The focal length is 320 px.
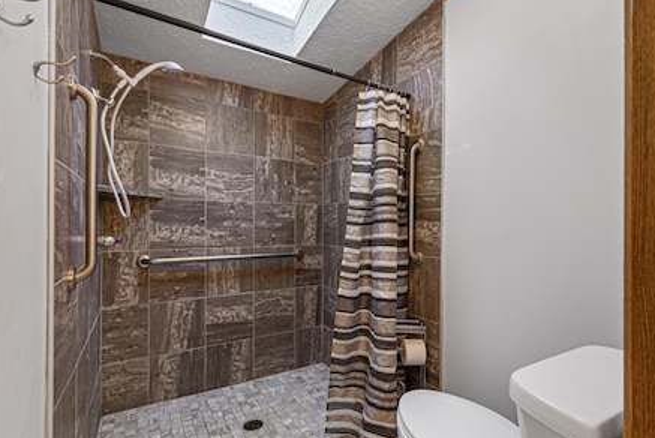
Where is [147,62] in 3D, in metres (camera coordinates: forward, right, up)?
(2.12, -1.15, 0.99)

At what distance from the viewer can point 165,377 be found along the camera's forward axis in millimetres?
2040

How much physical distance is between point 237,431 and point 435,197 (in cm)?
168

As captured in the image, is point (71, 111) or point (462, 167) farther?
point (462, 167)

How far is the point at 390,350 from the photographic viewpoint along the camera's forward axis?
1.55 meters

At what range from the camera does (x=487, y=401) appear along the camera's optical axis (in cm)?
130

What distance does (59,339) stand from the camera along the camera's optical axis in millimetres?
935

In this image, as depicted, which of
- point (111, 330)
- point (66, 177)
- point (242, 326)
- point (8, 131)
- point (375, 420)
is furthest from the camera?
point (242, 326)

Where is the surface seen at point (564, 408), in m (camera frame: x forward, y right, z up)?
(0.58, 0.45, -0.36)

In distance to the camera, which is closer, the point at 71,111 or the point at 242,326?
the point at 71,111

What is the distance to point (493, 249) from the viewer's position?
133 centimetres

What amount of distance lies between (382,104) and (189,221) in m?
1.44

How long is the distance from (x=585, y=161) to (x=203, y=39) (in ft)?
6.33

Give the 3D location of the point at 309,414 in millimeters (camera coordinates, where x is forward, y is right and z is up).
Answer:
(1891, -108, -1211)

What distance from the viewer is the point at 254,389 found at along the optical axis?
7.20 feet

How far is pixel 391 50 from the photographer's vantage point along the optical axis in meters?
1.96

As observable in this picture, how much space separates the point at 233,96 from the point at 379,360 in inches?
79.1

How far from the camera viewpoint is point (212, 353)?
2194 millimetres

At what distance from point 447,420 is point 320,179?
1.95 m

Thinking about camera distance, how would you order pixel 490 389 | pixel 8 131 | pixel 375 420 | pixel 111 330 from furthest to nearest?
pixel 111 330 → pixel 375 420 → pixel 490 389 → pixel 8 131

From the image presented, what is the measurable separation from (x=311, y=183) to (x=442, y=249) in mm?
1350

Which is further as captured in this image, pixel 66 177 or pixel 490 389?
pixel 490 389

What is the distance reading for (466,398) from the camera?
4.57 feet
